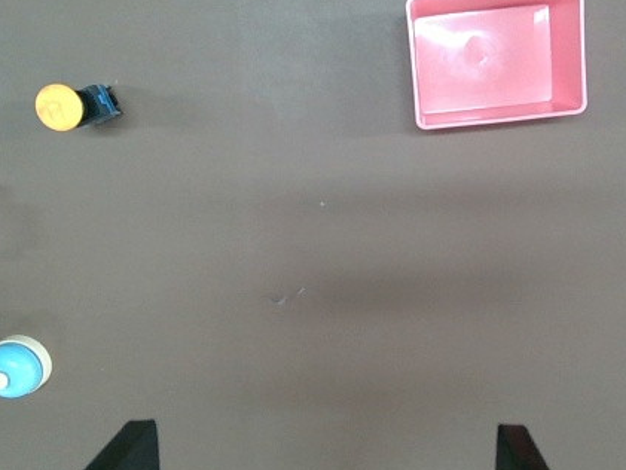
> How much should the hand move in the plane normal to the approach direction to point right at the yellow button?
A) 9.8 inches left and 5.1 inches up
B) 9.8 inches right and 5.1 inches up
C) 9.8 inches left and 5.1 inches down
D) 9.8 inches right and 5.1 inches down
A
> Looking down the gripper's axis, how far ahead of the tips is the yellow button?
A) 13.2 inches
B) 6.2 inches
A
